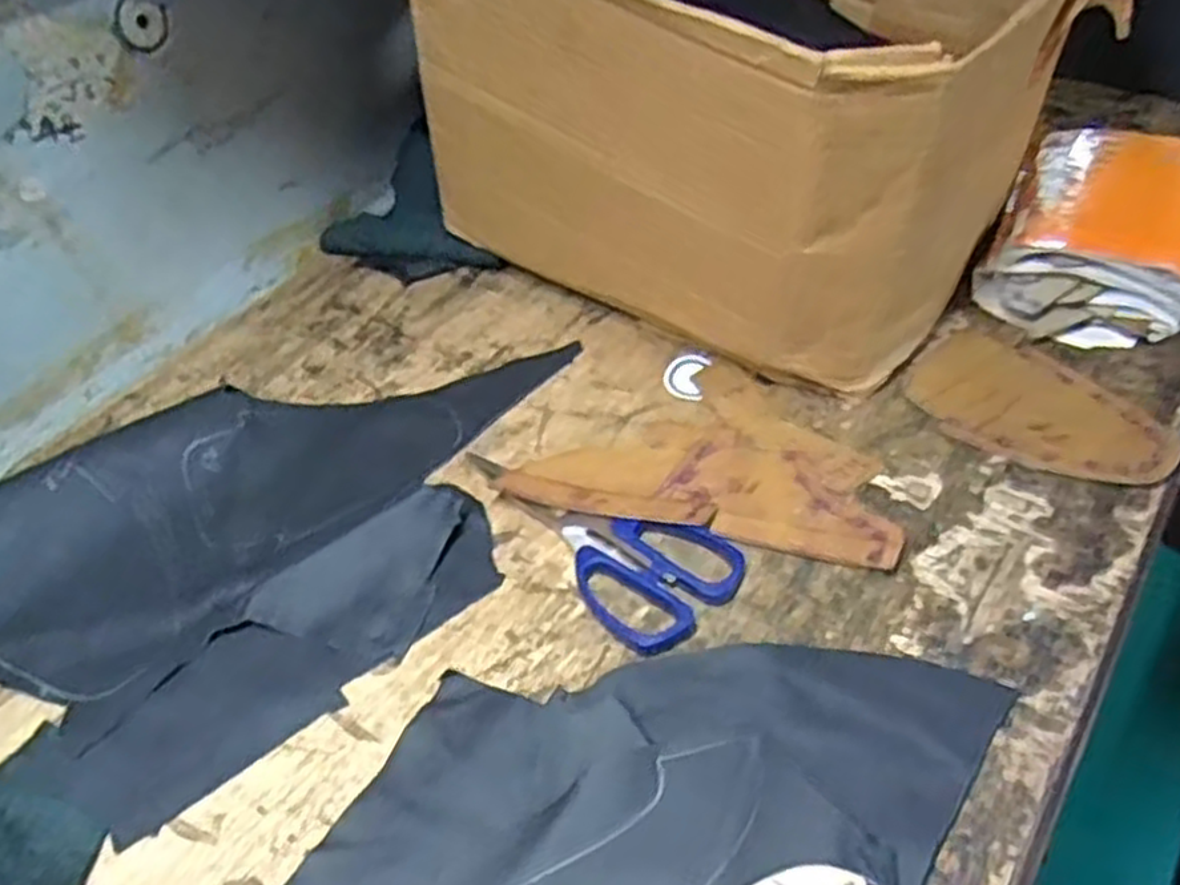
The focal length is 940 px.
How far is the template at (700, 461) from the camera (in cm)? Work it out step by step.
Edge pixels: (486, 468), (903, 549)
Actual size ≈ 25.9 cm
Size in pixels = √((903 − 486)² + (549 − 468)²) = 425 px
Distance from the camera = focal length × actual size / size in pixels = 940 × 25.9 / 425 = 57.3 cm
